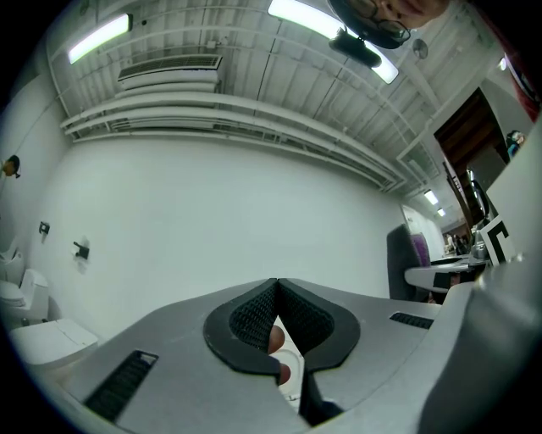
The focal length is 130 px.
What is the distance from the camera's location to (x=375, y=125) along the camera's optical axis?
4.076 ft

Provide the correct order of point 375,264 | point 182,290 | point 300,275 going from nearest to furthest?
point 182,290, point 300,275, point 375,264

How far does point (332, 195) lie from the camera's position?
145.4 centimetres

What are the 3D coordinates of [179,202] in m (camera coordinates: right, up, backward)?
(-0.759, 0.107, -0.896)

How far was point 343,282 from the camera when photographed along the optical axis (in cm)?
101.1

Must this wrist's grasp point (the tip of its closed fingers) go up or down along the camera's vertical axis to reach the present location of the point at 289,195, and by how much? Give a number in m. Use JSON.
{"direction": "up", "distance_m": 0.252}

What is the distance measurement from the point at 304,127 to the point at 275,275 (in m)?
1.61

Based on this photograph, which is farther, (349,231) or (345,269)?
(349,231)

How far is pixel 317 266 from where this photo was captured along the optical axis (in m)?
1.01

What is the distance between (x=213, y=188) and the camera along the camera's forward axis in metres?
1.04

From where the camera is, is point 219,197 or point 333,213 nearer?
point 219,197

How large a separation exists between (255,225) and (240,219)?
0.405 ft

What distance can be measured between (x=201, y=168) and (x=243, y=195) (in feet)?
1.64

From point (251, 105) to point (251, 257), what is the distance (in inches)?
51.62

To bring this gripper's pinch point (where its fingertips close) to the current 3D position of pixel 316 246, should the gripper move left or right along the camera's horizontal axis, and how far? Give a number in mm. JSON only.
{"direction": "right", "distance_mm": 376}

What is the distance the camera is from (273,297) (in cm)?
9.4

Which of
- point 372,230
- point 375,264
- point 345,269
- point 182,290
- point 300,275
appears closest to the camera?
point 182,290

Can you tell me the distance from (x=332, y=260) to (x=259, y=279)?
2.239ft

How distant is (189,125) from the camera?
3.733ft

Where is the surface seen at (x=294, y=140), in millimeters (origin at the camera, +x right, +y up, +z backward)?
(251, 896, -1386)

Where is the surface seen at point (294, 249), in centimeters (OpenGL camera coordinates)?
(17.3, -27.9, -101.6)

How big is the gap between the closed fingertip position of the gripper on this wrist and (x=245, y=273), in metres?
0.82

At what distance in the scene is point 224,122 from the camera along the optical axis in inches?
45.86

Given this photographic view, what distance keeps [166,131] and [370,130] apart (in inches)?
102.05

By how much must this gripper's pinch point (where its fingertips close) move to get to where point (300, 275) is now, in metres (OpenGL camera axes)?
(0.204, -0.413, -0.826)

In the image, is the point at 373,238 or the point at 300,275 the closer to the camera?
the point at 300,275

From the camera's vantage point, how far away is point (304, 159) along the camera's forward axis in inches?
62.42
